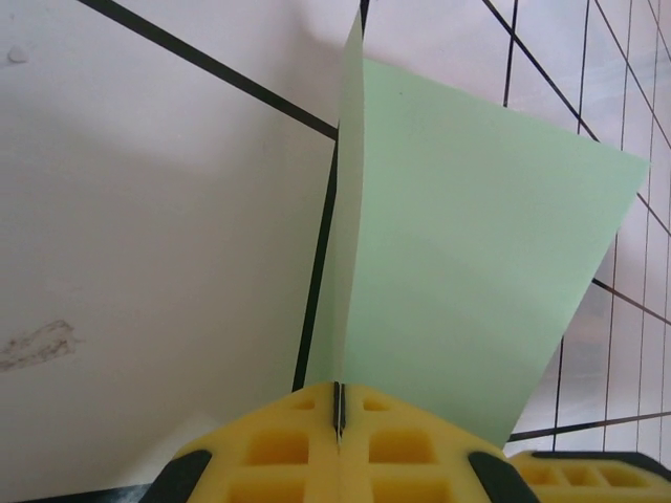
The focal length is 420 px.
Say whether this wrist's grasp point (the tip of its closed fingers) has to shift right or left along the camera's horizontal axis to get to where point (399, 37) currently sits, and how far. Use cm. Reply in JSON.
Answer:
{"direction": "right", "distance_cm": 2.3}

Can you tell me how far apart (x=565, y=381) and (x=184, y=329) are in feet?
0.813

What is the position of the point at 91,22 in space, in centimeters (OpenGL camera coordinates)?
(-5.0, 4.8, -8.4)

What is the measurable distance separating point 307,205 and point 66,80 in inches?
2.51

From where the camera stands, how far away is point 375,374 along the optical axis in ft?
0.409

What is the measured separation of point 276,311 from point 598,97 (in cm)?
31.0

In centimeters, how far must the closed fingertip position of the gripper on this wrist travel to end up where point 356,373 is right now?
3.0

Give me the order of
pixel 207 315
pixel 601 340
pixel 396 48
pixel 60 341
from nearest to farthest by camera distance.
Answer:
pixel 60 341
pixel 207 315
pixel 396 48
pixel 601 340

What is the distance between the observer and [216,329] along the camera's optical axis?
0.102 m

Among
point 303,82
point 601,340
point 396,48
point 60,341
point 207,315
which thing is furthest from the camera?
point 601,340

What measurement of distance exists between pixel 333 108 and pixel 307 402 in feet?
0.289

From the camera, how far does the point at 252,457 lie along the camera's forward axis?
69mm

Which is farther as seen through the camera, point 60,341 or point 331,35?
point 331,35

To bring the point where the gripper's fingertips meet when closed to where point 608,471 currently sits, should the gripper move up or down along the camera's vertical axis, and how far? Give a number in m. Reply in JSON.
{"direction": "down", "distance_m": 0.031}

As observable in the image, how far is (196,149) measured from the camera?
0.099m

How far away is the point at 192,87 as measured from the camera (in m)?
0.098

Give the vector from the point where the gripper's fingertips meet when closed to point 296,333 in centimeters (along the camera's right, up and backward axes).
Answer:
(-1.2, 1.1, -2.5)

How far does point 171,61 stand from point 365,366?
0.313 ft

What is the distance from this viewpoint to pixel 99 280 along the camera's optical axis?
0.085 meters

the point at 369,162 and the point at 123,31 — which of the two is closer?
the point at 123,31

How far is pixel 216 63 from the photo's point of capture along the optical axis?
0.336 ft

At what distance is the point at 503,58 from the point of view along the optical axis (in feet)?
0.668

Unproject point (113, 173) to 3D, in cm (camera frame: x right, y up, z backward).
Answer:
(-4.6, 1.7, -8.7)

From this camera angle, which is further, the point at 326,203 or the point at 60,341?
the point at 326,203

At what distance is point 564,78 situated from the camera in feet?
0.843

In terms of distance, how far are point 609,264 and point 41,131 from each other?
36.3cm

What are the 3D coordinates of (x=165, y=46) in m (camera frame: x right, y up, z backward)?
(-0.039, 0.047, -0.094)
